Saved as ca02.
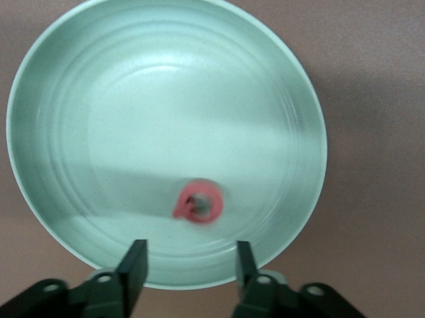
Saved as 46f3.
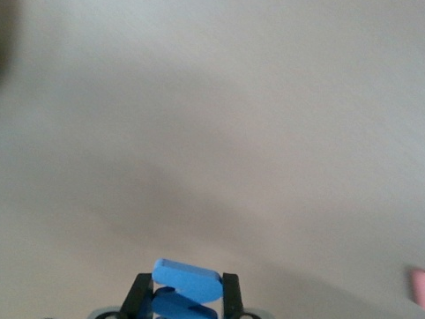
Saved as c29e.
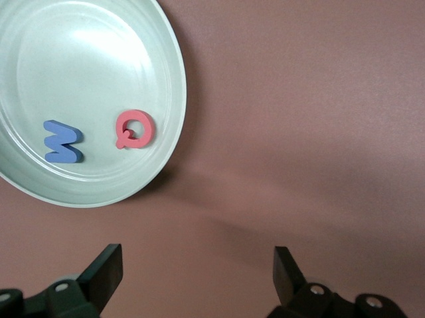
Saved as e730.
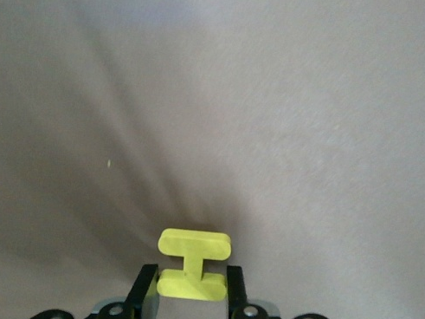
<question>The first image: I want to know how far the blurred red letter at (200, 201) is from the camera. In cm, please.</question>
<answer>Somewhere near 20.7 centimeters.</answer>
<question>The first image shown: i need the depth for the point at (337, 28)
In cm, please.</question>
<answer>I'd say 16.8 centimeters.</answer>
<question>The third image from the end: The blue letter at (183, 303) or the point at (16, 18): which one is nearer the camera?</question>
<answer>The closer one is the blue letter at (183, 303).</answer>
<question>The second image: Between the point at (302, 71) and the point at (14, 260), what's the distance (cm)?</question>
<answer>I'd say 26.8 centimeters.</answer>
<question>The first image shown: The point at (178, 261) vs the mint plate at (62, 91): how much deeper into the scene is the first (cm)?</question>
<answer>It's 4.1 centimeters deeper.</answer>
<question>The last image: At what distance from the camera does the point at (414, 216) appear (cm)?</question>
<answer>Looks like 16.0 centimeters.</answer>
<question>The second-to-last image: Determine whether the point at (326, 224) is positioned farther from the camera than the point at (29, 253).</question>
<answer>No.</answer>
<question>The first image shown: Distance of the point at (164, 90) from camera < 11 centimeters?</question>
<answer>No.</answer>
